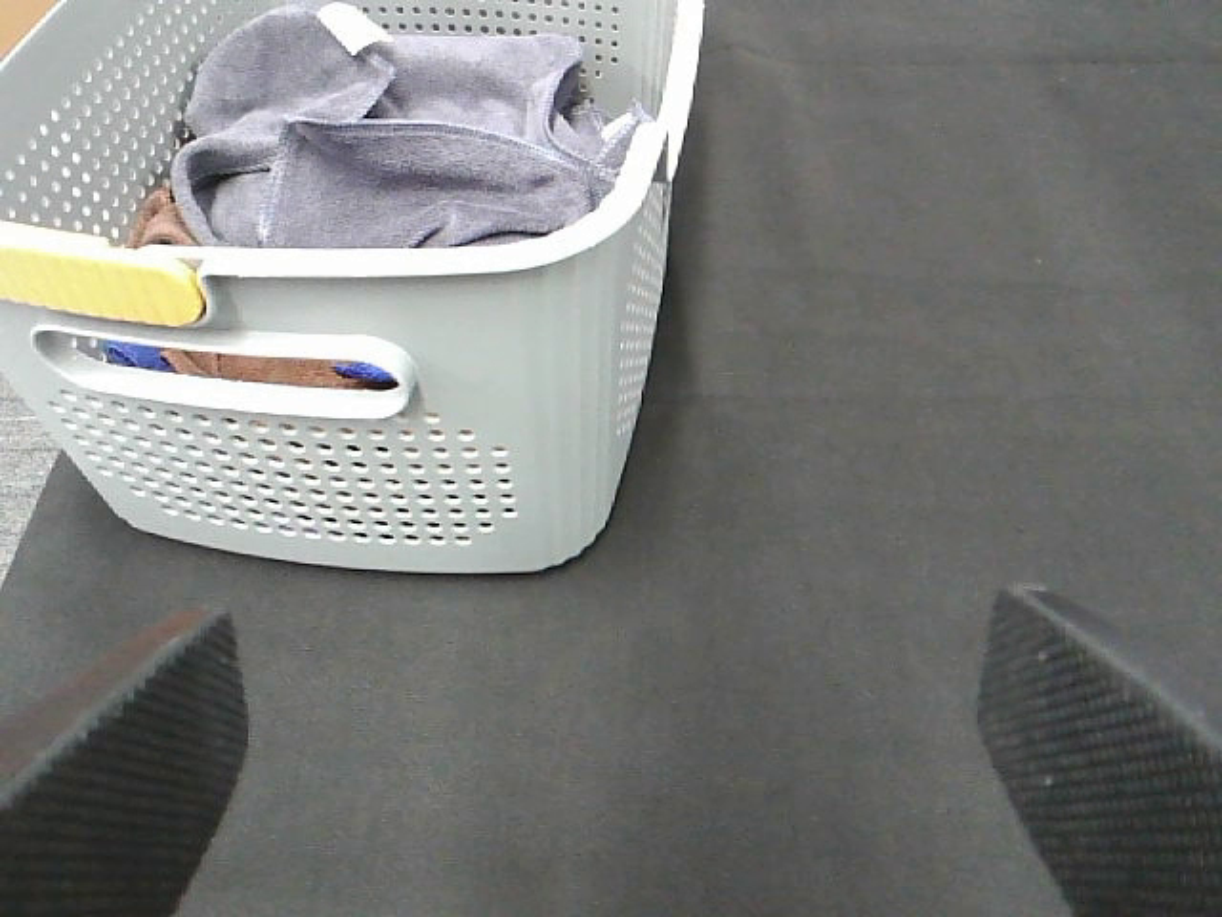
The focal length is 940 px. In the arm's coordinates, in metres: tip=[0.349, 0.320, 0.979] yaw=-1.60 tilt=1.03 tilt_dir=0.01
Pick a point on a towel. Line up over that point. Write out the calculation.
Towel: pixel (380, 144)
Where the gripper would land: below the picture
Gap right in the picture ~ -0.108 m
Gap up in the picture ~ 0.313 m
Picture right, in the arm's axes = (cos(yaw), sin(yaw)) = (cos(-1.60), sin(-1.60)) = (-0.029, -1.000)
Picture up, in the arm's axes = (-sin(yaw), cos(yaw)) = (1.000, -0.029)
Move = gap right * picture right + gap up * picture up = -0.108 * (-0.029, -1.000) + 0.313 * (1.000, -0.029) = (0.316, 0.099) m
Goal = tip + move = (0.349, 0.320) + (0.316, 0.099) = (0.665, 0.419) m
Length of the move = sqrt(0.316**2 + 0.099**2) = 0.331 m
Lined up before moving (within 0.02 m)? 0.331 >= 0.02, so no
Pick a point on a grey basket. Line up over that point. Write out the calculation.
Grey basket: pixel (380, 480)
Where the gripper would land: below the picture
Gap right in the picture ~ -0.087 m
Gap up in the picture ~ 0.145 m
Picture right, in the arm's axes = (cos(yaw), sin(yaw)) = (cos(-1.60), sin(-1.60)) = (-0.029, -1.000)
Picture up, in the arm's axes = (-sin(yaw), cos(yaw)) = (1.000, -0.029)
Move = gap right * picture right + gap up * picture up = -0.087 * (-0.029, -1.000) + 0.145 * (1.000, -0.029) = (0.148, 0.083) m
Goal = tip + move = (0.349, 0.320) + (0.148, 0.083) = (0.497, 0.403) m
Length of the move = sqrt(0.148**2 + 0.083**2) = 0.170 m
Lined up before moving (within 0.02 m)? 0.170 >= 0.02, so no
